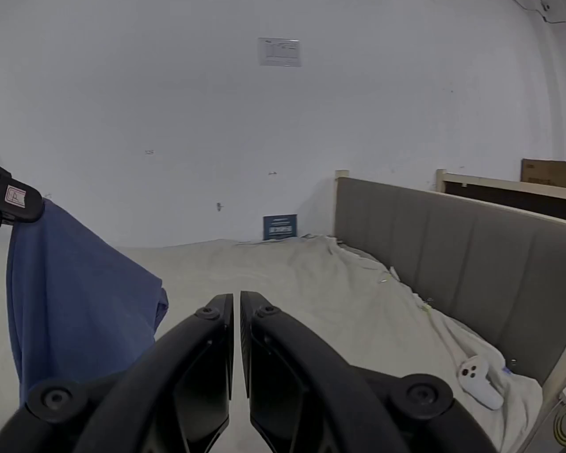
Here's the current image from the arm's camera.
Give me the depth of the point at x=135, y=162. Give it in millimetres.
Roughly 1033 millimetres
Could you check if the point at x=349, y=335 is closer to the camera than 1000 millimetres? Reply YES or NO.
YES
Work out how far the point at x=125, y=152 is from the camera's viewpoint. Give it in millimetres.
Roughly 1007 millimetres
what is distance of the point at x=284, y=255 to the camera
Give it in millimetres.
Roughly 1022 millimetres
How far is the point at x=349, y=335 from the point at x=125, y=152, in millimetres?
Roughly 1184 millimetres
